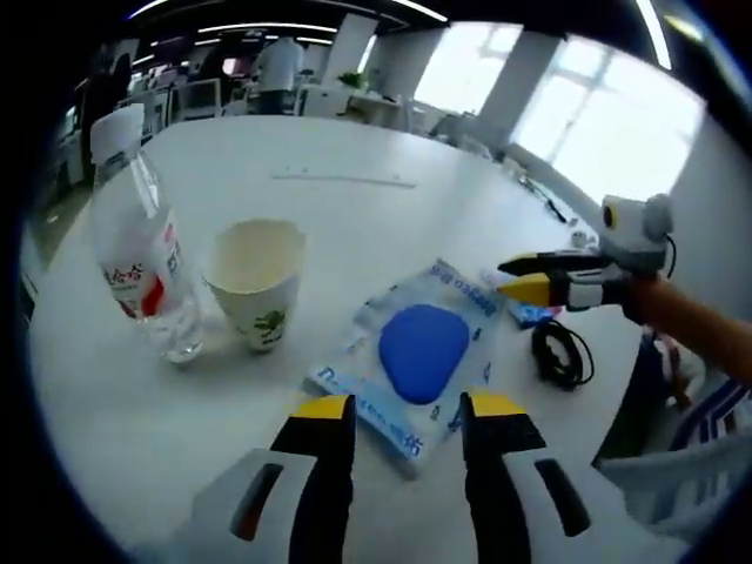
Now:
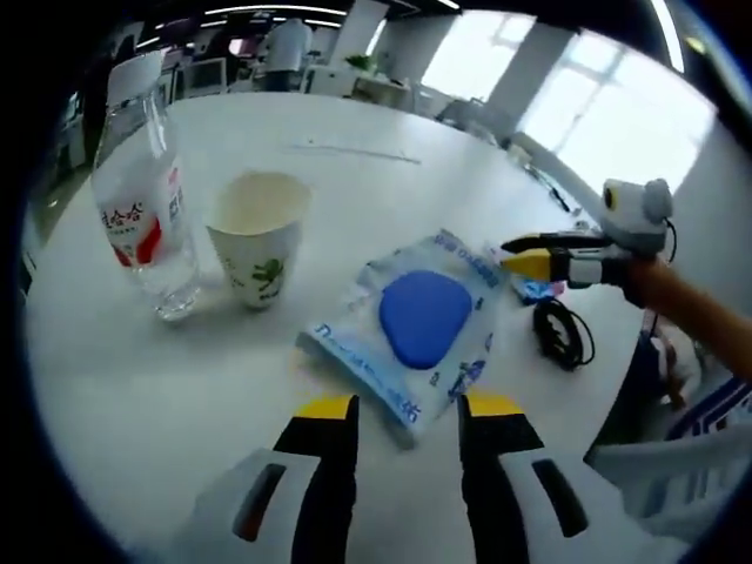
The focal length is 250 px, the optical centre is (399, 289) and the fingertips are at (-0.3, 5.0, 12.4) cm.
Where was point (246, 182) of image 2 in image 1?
[242, 230]
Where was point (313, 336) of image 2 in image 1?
[316, 381]
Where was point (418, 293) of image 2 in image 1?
[417, 328]
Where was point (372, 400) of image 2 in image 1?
[375, 437]
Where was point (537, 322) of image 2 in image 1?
[536, 345]
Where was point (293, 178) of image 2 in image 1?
[289, 224]
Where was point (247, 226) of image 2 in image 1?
[246, 281]
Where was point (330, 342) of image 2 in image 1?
[334, 385]
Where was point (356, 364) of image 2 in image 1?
[360, 405]
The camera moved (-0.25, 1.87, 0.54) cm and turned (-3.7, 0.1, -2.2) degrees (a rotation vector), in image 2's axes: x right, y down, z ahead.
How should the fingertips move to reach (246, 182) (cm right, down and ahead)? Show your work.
Same point in image 1: (242, 230)
Lens distortion: too large to triangulate
Estimated depth ≈ 13.6 cm
Right of the camera ≈ -10.5 cm
Down from the camera ≈ -7.3 cm
From the fingertips = (right, down, depth) - fingertips = (-10.5, -7.3, 13.6) - (-0.3, 5.0, 12.4) = (-10.2, -12.3, 1.2) cm
Between the fingers? no
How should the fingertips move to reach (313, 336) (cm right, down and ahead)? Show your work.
Same point in image 1: (316, 381)
Lens distortion: too large to triangulate
Estimated depth ≈ 14.6 cm
Right of the camera ≈ -5.3 cm
Down from the camera ≈ 2.9 cm
From the fingertips = (right, down, depth) - fingertips = (-5.3, 2.9, 14.6) - (-0.3, 5.0, 12.4) = (-5.0, -2.1, 2.2) cm
Between the fingers? no
